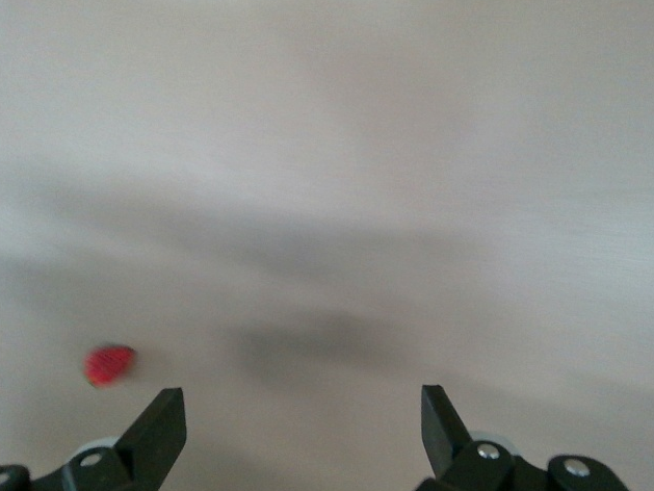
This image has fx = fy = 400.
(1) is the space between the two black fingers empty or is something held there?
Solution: empty, nothing held
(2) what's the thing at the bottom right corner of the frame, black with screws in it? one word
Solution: gripper
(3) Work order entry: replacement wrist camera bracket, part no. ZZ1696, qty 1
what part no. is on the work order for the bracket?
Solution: ZZ1696
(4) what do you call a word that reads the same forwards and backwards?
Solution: a palindrome
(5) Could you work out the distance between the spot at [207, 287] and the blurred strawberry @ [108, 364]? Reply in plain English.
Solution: It's about 11.6 cm.
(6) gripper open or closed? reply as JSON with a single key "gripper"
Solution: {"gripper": "open"}
